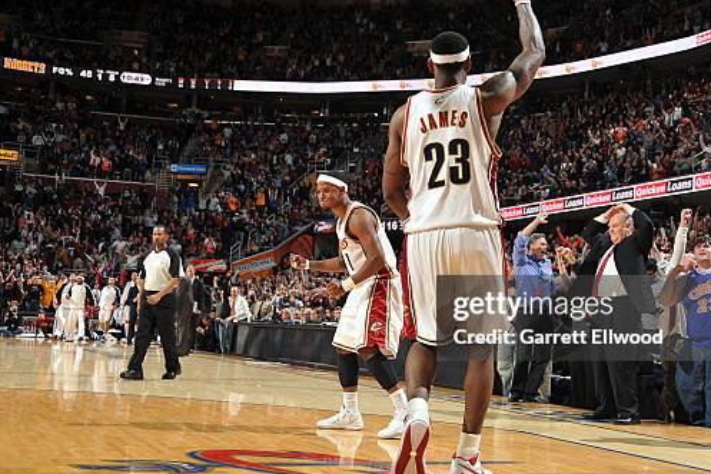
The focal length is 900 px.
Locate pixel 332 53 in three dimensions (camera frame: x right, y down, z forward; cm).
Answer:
(-100, -800, 3937)

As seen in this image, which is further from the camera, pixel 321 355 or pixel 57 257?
pixel 57 257

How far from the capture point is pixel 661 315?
8.84 metres

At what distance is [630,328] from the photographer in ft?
27.5

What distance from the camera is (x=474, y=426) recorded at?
14.0ft

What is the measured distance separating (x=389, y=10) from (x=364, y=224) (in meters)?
35.1

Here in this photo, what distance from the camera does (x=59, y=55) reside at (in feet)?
120

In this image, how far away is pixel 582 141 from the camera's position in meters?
29.7

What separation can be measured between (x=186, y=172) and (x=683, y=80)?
19.0 m

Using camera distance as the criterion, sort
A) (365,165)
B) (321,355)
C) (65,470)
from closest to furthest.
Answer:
1. (65,470)
2. (321,355)
3. (365,165)

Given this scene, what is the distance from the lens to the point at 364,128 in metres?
38.5

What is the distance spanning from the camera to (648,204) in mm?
24266

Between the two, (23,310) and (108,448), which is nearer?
(108,448)

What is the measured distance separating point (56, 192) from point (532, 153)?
56.8ft

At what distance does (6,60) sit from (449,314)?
112 ft

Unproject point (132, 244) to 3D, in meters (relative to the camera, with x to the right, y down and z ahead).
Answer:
(-7.72, 0.25, 31.29)

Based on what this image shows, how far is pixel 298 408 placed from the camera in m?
8.22

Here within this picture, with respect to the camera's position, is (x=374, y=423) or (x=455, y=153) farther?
(x=374, y=423)

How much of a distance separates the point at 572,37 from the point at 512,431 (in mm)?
28748

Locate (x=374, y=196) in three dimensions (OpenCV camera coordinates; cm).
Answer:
(67, -144, 3238)

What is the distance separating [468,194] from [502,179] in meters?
26.6

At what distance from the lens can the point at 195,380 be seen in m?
11.4

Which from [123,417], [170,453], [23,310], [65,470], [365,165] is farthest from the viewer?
[365,165]
